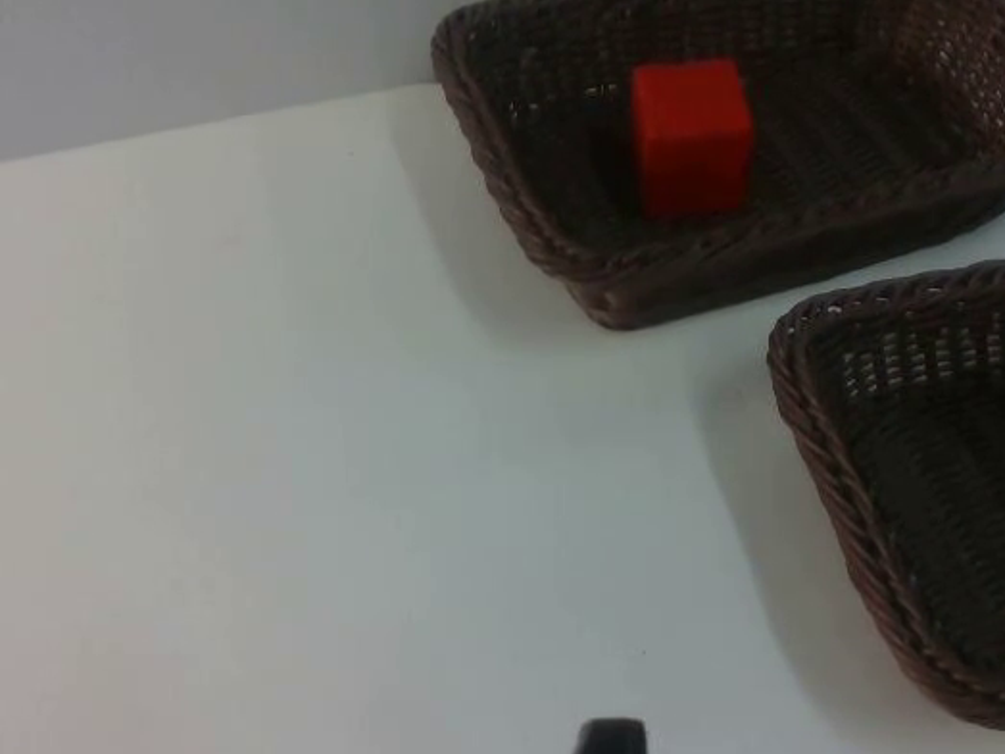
What width must the gripper clear to close on the red cube? Answer: 0.053 meters
